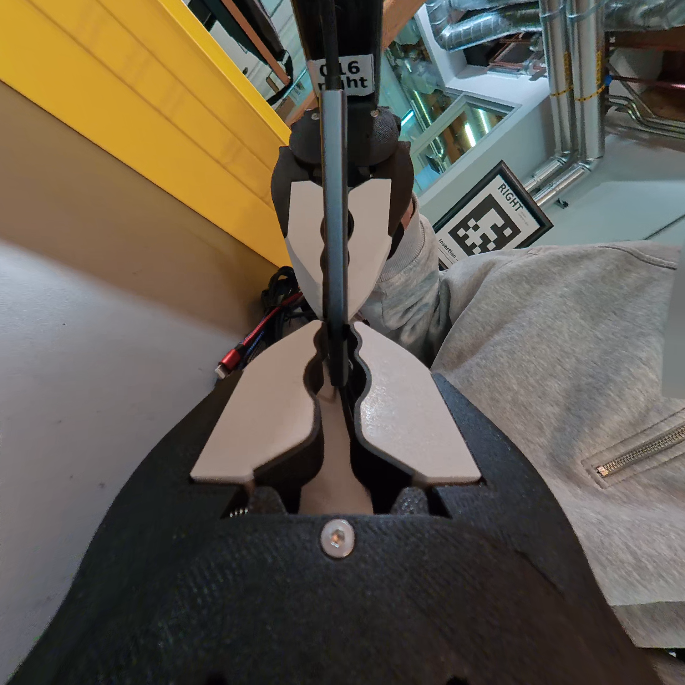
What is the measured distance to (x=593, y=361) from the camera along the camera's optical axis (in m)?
0.279

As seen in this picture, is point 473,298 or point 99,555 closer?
point 99,555

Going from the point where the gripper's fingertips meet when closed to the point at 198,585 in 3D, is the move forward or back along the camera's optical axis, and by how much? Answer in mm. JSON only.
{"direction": "back", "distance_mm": 99}

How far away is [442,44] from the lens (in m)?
3.134

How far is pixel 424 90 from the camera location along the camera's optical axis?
4.253m

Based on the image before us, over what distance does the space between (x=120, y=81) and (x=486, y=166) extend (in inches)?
135.13

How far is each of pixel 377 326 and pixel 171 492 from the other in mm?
354

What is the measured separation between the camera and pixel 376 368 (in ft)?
0.313

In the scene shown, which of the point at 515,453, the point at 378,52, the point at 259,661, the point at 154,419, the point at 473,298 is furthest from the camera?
the point at 473,298

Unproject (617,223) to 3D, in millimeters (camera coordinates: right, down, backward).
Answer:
(2222, -963, -2326)

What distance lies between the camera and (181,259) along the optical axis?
210 millimetres

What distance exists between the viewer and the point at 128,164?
0.227 metres

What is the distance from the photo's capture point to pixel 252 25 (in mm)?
1174

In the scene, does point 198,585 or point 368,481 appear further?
point 368,481

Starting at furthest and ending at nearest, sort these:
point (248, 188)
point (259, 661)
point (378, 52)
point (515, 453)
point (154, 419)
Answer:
1. point (248, 188)
2. point (378, 52)
3. point (154, 419)
4. point (515, 453)
5. point (259, 661)

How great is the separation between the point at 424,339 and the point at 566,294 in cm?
18.0

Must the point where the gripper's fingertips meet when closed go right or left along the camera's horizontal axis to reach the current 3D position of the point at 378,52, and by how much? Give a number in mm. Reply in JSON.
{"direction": "right", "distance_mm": 22}

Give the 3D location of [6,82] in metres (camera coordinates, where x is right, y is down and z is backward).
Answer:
(-0.209, -0.161, -0.178)

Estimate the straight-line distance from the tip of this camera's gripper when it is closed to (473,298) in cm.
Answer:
28.9

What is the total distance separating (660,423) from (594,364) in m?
0.064

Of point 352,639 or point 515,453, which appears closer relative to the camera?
point 352,639

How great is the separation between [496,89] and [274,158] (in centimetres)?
404.4

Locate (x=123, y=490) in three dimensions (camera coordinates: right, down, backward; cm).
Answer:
(-4.7, 3.2, -6.1)

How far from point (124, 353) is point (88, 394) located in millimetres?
26

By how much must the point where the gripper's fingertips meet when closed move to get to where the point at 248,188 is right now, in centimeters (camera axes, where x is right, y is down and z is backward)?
(-8.4, -13.1, -11.9)

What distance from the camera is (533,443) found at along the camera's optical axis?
0.282 m

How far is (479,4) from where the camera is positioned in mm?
2529
